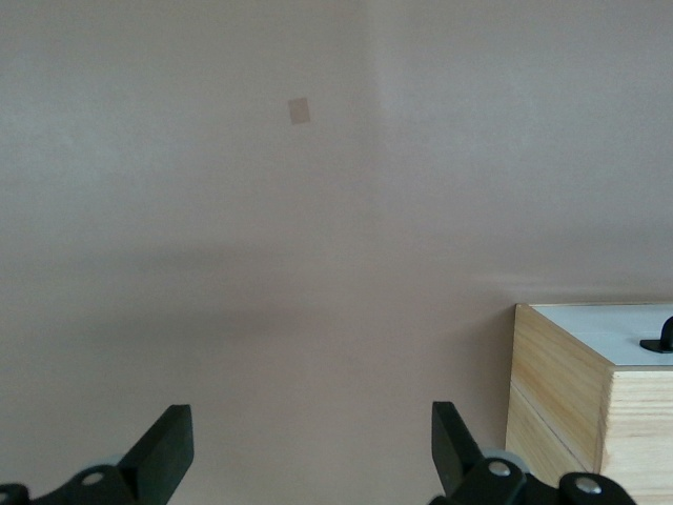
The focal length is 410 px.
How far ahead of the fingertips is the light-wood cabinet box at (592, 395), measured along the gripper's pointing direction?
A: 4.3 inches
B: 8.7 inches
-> B
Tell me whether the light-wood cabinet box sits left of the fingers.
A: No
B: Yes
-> A
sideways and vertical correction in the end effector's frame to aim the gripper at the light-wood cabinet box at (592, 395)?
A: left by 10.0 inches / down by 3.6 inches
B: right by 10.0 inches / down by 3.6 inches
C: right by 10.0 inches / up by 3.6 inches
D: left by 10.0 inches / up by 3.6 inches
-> B
